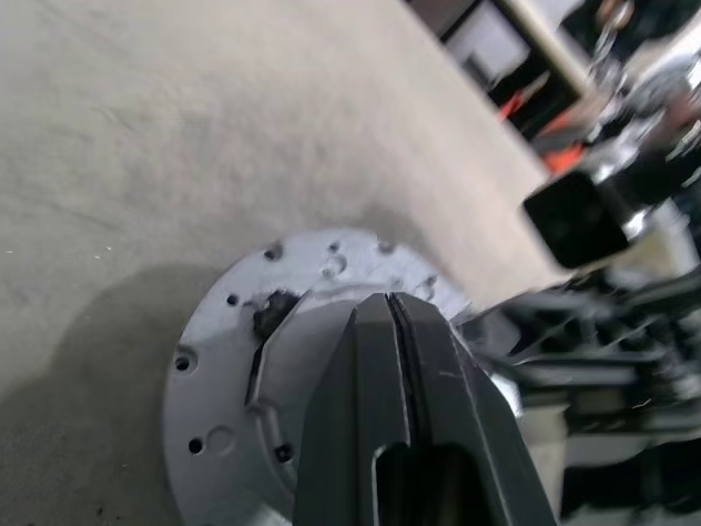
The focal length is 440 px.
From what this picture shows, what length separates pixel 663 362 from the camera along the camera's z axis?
0.362 feet

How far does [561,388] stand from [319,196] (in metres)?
0.12

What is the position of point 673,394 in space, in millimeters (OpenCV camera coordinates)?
(84, 34, 110)

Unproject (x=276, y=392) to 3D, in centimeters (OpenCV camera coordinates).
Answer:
(-1.6, 2.9, 9.6)

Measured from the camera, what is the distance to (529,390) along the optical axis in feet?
0.36

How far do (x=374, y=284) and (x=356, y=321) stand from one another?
4.0 cm

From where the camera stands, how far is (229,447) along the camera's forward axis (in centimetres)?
9.2

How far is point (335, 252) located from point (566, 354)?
67mm

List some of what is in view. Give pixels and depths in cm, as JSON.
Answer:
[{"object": "lid", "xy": [234, 364], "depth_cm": 9.8}]

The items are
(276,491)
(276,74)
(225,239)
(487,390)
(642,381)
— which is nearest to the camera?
(487,390)

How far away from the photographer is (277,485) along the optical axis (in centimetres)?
9.1

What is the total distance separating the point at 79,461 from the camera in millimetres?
85

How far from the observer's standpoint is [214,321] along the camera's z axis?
10.2 cm

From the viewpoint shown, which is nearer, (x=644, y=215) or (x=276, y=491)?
(x=276, y=491)

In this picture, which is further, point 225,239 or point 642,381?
point 225,239

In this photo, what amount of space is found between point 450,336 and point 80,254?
89mm

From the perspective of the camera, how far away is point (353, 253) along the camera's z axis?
12.8cm

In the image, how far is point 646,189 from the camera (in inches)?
6.39
